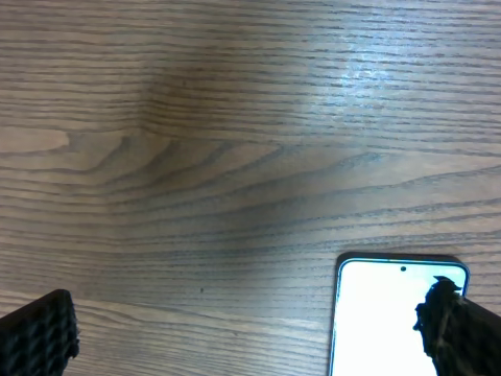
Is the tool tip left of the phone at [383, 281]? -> yes
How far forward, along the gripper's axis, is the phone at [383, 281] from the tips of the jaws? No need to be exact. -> 9 centimeters along the approach axis.
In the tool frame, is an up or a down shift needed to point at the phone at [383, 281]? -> Move down.
